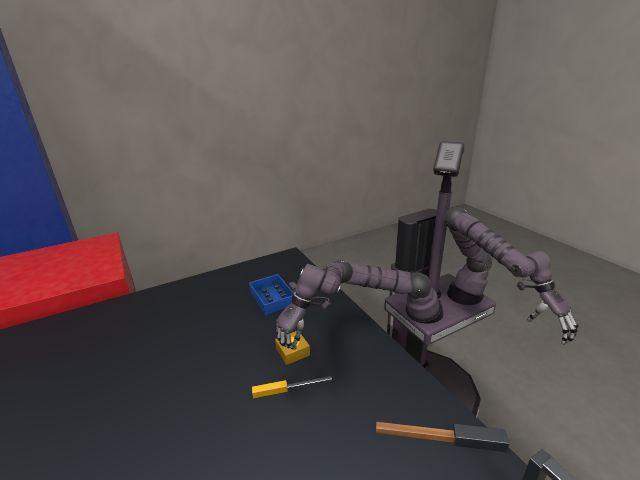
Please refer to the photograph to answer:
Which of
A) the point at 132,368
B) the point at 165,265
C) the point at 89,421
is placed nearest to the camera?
the point at 89,421

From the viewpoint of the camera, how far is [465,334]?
2878mm

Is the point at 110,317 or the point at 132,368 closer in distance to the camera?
the point at 132,368

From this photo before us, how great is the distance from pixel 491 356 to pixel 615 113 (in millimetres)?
2584

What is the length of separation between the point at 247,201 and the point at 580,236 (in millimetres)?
3494

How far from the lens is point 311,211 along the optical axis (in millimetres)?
4017

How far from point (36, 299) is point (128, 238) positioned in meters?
1.447

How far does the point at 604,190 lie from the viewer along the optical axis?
3635mm

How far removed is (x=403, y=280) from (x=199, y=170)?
2.332 m

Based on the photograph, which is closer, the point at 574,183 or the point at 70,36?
the point at 70,36

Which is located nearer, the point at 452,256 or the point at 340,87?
the point at 340,87

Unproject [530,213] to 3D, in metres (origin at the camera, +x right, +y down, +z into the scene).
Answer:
(2.476, -0.312, 4.377)

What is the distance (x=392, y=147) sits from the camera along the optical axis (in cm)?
420.7

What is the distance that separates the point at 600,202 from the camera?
12.115 feet

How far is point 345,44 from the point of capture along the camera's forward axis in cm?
346.5

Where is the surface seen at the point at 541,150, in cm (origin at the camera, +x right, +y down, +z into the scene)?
(243.0, -98.2, 408.2)

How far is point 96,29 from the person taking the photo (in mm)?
2563

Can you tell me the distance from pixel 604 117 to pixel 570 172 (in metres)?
0.592

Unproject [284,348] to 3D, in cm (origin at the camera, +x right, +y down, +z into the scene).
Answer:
(-14.7, 44.8, 153.6)

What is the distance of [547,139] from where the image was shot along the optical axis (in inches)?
157.33

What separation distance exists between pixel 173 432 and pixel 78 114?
8.083 feet

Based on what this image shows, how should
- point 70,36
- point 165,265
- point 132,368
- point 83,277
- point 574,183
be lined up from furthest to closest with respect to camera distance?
point 574,183 > point 165,265 > point 70,36 > point 83,277 > point 132,368

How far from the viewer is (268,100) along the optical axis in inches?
130.89
